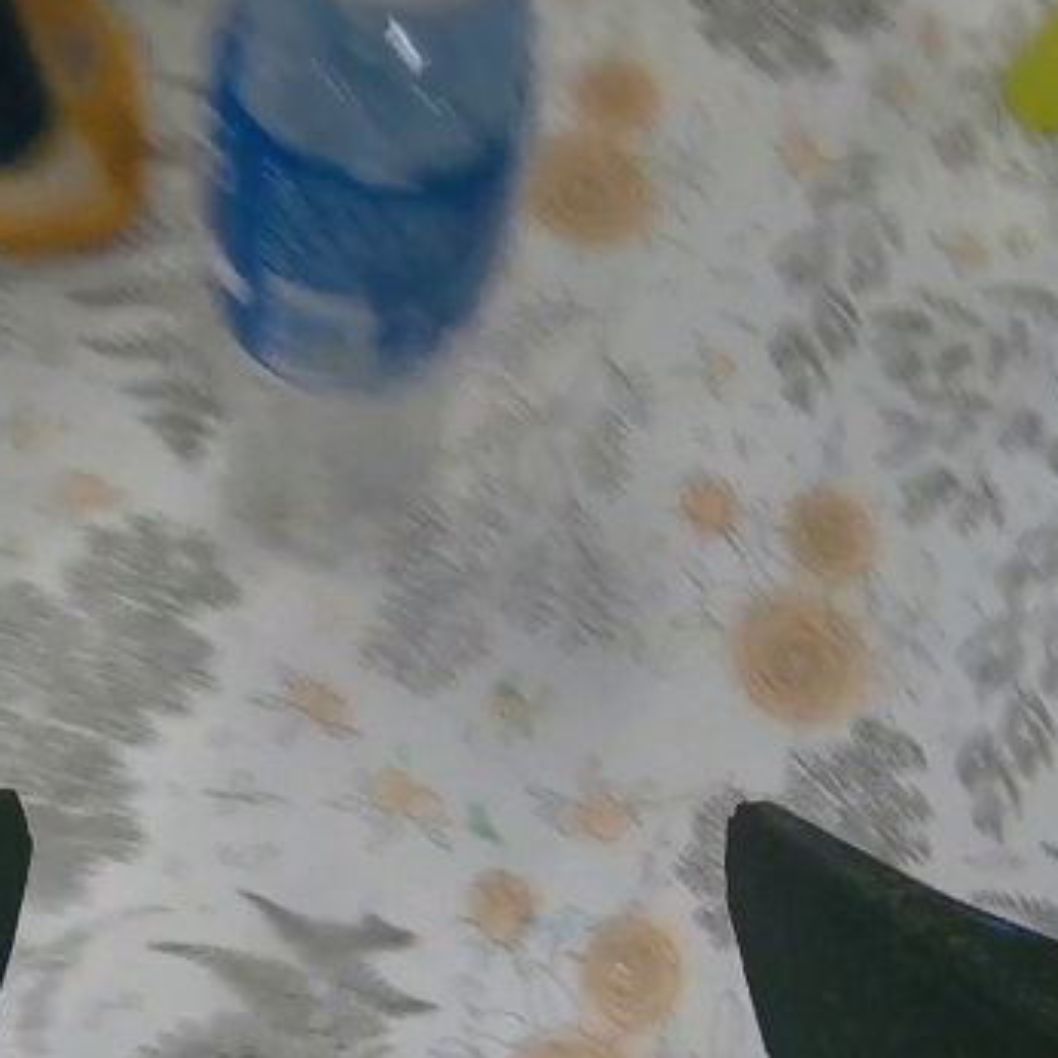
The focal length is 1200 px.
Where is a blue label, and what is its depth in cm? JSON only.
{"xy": [350, 279], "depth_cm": 22.6}
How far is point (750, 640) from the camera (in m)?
0.36
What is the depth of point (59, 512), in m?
0.36
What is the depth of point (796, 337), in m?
0.39
